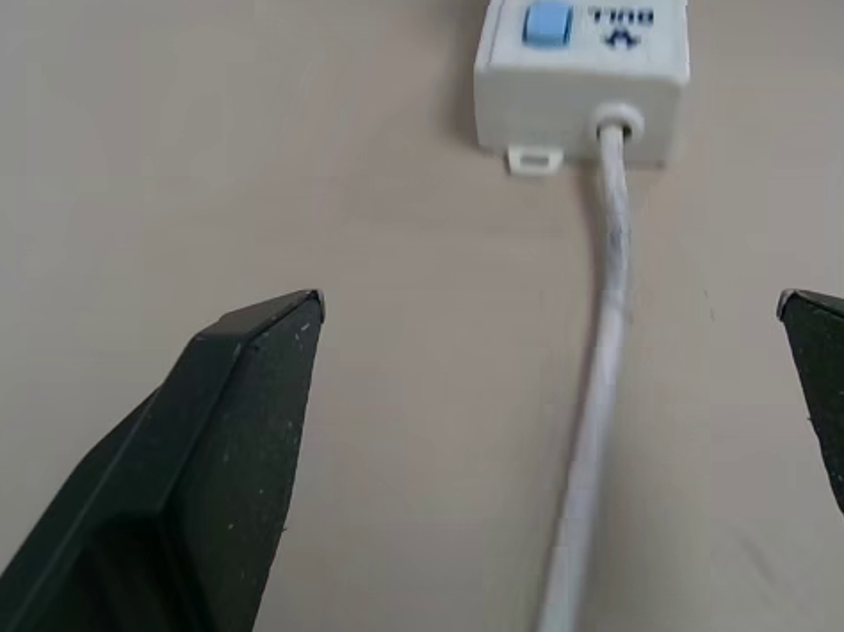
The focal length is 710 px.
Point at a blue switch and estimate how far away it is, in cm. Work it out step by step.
Pixel: (547, 16)
Endpoints: (526, 23), (570, 23)
Span in pixels = 570 − 526 = 44 px
Real span ≈ 1.2 cm
Depth = focal length × real span / span in pixels = 710 × 1.2 / 44 = 19.4 cm
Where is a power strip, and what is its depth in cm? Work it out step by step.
Pixel: (576, 56)
Endpoints: (490, 4), (686, 4)
Span in pixels = 686 − 490 = 196 px
Real span ≈ 5.6 cm
Depth = focal length × real span / span in pixels = 710 × 5.6 / 196 = 20.3 cm
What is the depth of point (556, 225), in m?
0.20
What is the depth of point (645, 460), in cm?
15.1
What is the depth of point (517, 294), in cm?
18.1
